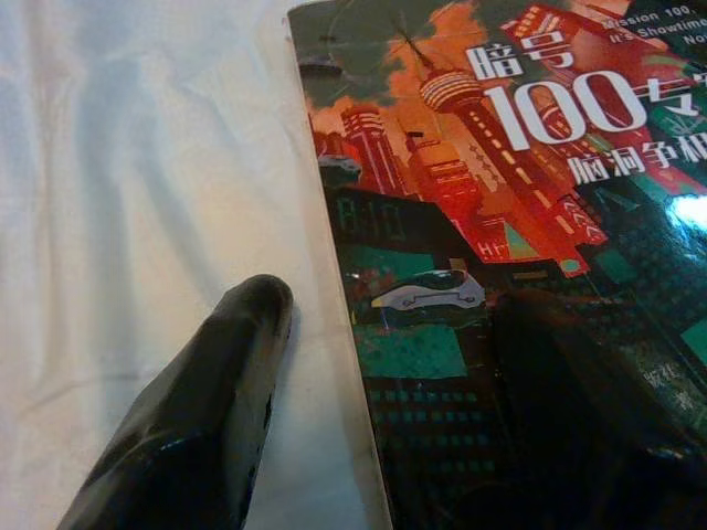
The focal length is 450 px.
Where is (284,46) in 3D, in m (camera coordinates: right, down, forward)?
(-0.026, -0.077, 0.155)

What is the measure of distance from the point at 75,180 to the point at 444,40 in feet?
0.409

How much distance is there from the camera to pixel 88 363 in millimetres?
106

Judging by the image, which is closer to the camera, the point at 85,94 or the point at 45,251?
the point at 45,251

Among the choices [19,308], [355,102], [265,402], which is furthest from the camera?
[355,102]

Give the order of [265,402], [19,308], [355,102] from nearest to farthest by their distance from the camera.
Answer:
1. [265,402]
2. [19,308]
3. [355,102]

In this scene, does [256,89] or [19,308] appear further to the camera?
[256,89]

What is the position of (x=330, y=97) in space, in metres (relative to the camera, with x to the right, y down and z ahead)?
(-0.009, -0.054, 0.140)

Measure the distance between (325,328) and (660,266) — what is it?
0.080 m

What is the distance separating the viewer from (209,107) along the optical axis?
5.94 inches

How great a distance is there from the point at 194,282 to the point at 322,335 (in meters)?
0.039

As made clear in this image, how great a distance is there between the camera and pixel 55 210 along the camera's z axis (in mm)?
130

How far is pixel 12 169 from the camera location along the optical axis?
0.451ft

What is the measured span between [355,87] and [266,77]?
3.3 centimetres

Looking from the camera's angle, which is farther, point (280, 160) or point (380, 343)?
point (280, 160)

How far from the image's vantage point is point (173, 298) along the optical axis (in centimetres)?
11.5

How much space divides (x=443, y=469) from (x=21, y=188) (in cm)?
14.3

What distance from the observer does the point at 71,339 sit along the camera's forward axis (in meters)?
0.110

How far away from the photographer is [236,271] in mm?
118

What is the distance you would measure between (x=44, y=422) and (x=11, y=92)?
12.4 centimetres

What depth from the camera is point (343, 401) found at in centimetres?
9.5

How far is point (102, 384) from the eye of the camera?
4.10 inches

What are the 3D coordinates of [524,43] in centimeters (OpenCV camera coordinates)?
(5.2, -7.1, 14.0)
